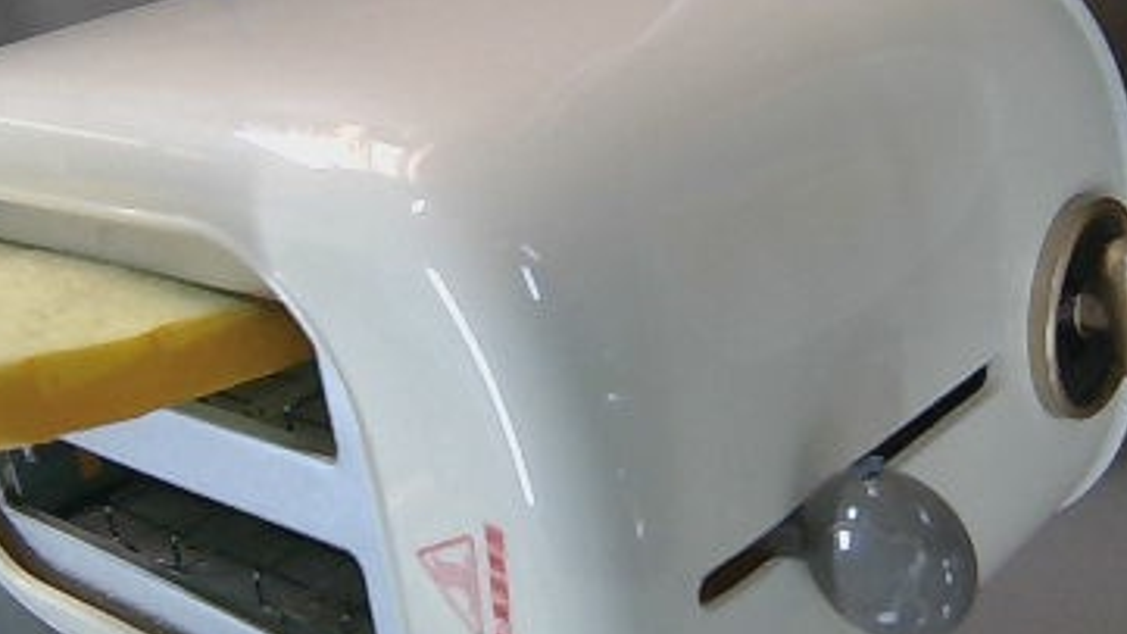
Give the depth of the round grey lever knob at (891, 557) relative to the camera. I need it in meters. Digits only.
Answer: 0.181
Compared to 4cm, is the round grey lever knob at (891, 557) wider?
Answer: No.
